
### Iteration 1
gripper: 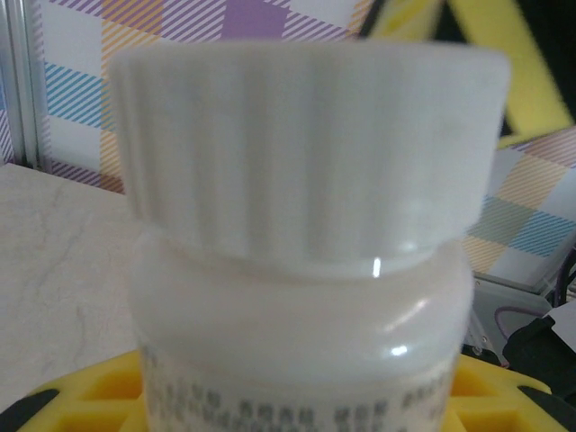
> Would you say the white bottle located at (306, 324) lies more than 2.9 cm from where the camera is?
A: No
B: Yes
B: Yes
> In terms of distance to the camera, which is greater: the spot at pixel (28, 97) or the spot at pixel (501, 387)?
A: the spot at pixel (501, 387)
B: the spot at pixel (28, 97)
B: the spot at pixel (28, 97)
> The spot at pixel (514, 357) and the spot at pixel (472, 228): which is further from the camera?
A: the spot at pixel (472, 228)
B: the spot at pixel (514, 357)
A: the spot at pixel (472, 228)

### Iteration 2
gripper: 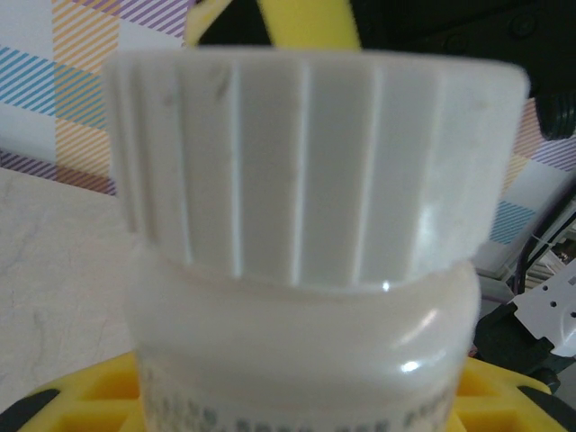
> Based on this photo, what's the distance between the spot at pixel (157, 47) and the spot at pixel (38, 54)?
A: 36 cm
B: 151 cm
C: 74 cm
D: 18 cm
D: 18 cm
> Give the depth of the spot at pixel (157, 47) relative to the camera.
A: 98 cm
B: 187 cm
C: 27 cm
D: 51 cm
D: 51 cm
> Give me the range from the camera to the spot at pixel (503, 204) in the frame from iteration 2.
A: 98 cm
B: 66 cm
B: 66 cm
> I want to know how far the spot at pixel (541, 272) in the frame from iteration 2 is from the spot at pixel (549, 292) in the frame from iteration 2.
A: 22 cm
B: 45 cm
B: 45 cm
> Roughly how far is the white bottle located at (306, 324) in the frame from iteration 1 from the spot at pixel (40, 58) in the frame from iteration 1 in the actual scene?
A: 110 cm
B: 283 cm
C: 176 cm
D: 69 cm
D: 69 cm
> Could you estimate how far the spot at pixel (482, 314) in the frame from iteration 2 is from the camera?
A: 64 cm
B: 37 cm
A: 64 cm
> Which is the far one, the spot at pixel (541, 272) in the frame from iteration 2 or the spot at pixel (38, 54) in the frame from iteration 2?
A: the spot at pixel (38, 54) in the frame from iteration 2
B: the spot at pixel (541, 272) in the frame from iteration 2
B: the spot at pixel (541, 272) in the frame from iteration 2
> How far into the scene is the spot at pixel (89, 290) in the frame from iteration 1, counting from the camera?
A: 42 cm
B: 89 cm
A: 42 cm
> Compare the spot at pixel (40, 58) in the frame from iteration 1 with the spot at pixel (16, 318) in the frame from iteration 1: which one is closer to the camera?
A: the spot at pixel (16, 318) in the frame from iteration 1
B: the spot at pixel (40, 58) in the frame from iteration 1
A: the spot at pixel (16, 318) in the frame from iteration 1
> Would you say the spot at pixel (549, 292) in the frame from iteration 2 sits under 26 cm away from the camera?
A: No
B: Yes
A: No
